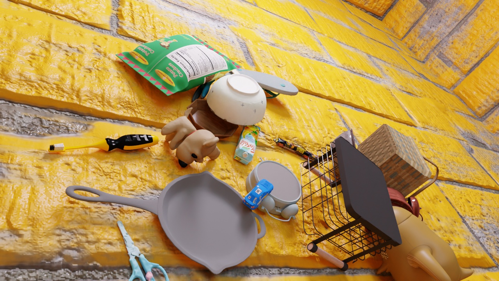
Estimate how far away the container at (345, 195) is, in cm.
77.1
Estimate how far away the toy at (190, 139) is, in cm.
73.0
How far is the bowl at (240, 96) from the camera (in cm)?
88.9
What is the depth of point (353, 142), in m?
0.95
